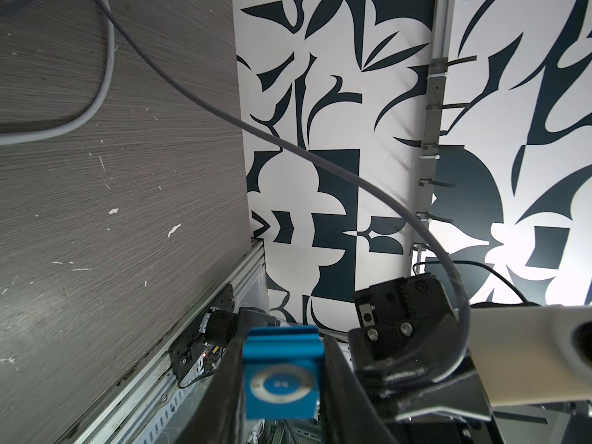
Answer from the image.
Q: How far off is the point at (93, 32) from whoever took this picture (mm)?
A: Approx. 263 millimeters.
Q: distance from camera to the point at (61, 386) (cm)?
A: Approx. 26 centimeters.
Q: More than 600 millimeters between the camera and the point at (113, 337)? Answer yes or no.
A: No.
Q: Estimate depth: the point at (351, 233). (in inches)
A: Approx. 28 inches.
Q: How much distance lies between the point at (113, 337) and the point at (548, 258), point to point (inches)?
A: Approx. 34 inches.
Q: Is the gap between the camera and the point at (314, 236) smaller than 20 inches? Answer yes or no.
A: No.
